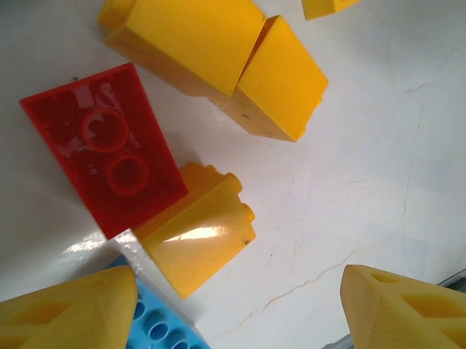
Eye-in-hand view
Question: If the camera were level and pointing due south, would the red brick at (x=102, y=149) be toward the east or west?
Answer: East

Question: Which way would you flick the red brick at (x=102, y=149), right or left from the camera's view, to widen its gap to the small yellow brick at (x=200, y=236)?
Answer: Left

